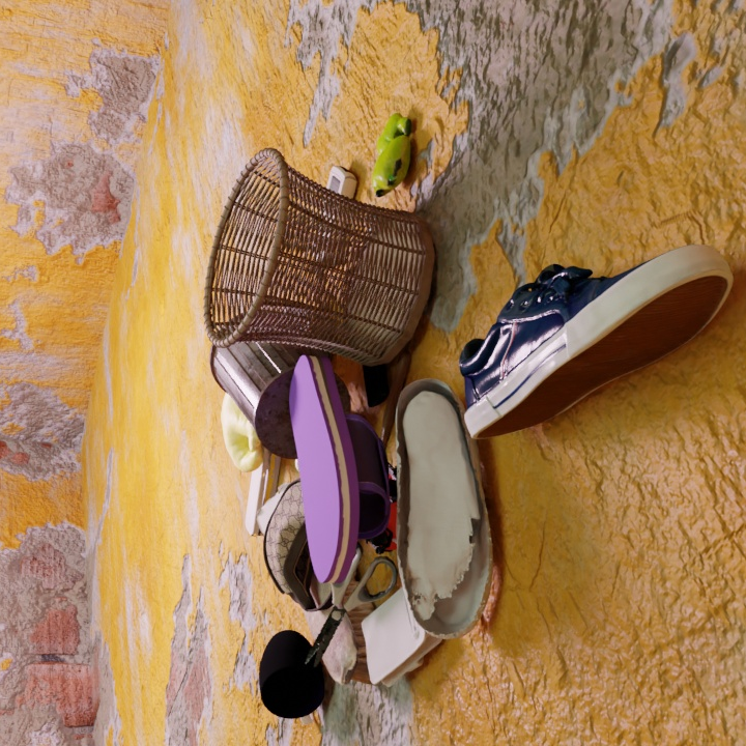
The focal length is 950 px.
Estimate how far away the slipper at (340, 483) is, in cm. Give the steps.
Edges: (310, 355), (341, 584)
Real size across the line of sight ≈ 24.3 cm
Apparent size = √((341 − 310)² + (584 − 355)²) = 231 px
Distance = focal length × real size / apparent size = 950 × 24.3 / 231 = 99.9 cm
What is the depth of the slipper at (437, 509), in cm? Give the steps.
Edges: (442, 382), (446, 638)
Real size across the line of sight ≈ 24.9 cm
Apparent size = √((446 − 442)² + (638 − 382)²) = 256 px
Distance = focal length × real size / apparent size = 950 × 24.9 / 256 = 92.4 cm
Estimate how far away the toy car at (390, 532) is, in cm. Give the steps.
Edges: (389, 466), (386, 553)
Real size across the line of sight ≈ 9.7 cm
Apparent size = √((389 − 386)² + (553 − 466)²) = 87 px
Distance = focal length × real size / apparent size = 950 × 9.7 / 87 = 105.9 cm
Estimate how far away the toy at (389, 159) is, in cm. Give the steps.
Edges: (396, 112), (384, 195)
Real size across the line of sight ≈ 10.1 cm
Apparent size = √((396 − 384)² + (195 − 112)²) = 84 px
Distance = focal length × real size / apparent size = 950 × 10.1 / 84 = 114.2 cm
